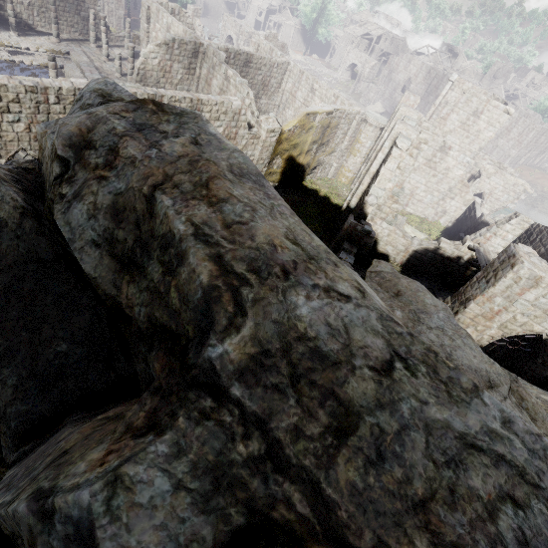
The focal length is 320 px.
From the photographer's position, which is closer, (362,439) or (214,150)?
(362,439)

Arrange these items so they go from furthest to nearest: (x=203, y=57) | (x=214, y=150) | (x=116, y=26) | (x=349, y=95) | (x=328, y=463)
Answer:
(x=349, y=95), (x=116, y=26), (x=203, y=57), (x=214, y=150), (x=328, y=463)

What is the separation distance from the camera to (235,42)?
158ft

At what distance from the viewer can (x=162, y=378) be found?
132 cm

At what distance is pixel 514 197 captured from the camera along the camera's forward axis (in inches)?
1202

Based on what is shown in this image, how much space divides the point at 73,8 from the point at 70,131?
45736 mm

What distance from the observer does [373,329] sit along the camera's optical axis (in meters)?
1.44

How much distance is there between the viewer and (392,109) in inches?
2508

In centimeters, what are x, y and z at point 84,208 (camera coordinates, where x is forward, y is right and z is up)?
(183, -110, 38)

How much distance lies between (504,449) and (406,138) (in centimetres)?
1897

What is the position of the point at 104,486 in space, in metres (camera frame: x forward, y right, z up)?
(0.90, -0.47, -0.59)

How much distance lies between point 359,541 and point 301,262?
1.02 metres

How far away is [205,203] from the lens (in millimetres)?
1617

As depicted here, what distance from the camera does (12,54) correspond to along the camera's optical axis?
28.2 meters

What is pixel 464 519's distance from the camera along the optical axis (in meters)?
1.05

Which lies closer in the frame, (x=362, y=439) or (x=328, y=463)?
(x=328, y=463)

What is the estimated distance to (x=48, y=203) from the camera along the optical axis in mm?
2142

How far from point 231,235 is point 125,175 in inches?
32.9

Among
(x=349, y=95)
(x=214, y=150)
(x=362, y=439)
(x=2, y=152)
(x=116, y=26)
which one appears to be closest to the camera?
(x=362, y=439)

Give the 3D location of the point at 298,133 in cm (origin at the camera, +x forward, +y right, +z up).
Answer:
(2350, 181, 1046)

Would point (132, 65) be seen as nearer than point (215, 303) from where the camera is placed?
No

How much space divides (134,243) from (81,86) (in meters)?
16.5

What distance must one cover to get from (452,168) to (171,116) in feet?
98.2
